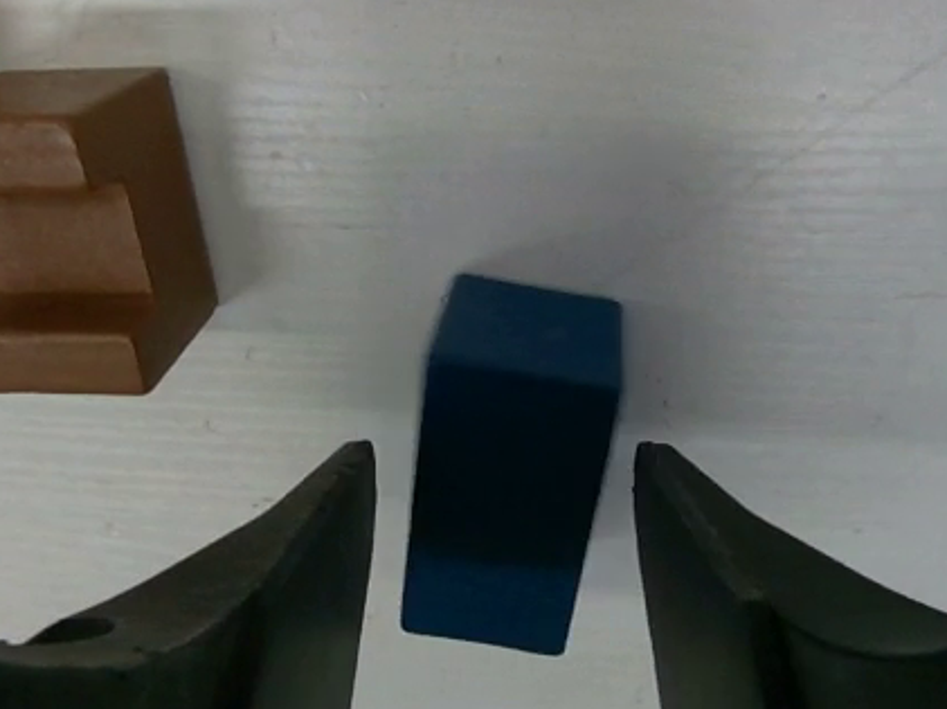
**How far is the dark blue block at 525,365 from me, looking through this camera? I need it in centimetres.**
~12.5 centimetres

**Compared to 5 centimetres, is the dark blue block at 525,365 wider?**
no

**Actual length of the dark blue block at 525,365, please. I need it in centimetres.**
~5.8 centimetres

